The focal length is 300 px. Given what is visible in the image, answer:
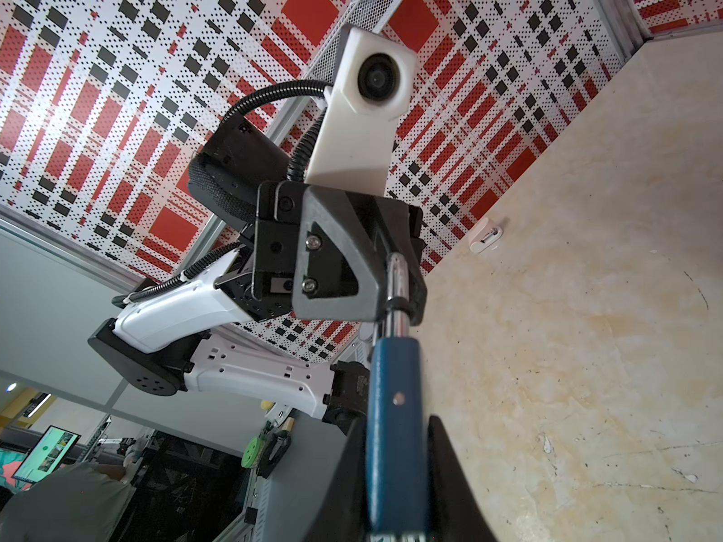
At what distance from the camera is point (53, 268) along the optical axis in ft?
2.272

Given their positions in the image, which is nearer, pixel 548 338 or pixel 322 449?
pixel 548 338

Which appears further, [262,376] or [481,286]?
[481,286]

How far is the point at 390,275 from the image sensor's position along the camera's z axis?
0.105m

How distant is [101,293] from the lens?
0.727 metres

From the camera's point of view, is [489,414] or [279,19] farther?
[279,19]

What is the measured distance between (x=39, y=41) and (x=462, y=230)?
824 millimetres

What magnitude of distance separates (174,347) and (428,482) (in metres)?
0.438

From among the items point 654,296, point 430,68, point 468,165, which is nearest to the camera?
point 654,296

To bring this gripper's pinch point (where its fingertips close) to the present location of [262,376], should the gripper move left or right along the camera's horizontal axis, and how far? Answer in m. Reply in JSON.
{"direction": "left", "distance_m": 0.143}

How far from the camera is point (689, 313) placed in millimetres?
276

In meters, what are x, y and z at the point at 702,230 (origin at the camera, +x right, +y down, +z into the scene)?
(0.378, -0.042, 0.300)

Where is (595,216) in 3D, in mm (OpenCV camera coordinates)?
(348, -75, 417)

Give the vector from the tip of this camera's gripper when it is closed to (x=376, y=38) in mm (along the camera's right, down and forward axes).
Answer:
(-1, -150, 44)

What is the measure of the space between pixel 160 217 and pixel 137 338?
1.188ft

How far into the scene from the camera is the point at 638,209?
0.370 metres

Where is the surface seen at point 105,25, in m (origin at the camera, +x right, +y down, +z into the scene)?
(-0.407, -0.369, 0.523)

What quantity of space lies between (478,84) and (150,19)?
58.1 centimetres

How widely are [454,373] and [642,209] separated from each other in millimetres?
341

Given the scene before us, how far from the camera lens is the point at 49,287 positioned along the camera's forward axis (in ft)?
2.334

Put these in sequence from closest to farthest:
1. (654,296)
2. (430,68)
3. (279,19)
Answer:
1. (654,296)
2. (279,19)
3. (430,68)

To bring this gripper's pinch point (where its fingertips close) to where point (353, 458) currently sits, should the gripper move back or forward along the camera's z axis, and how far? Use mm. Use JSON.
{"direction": "back", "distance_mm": 18}

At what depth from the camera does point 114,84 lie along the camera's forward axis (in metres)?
0.559

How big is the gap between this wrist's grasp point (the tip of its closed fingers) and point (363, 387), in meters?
0.381

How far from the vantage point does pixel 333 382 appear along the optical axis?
1.516 feet

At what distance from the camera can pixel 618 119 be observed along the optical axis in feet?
1.548

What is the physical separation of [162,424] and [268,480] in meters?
0.383
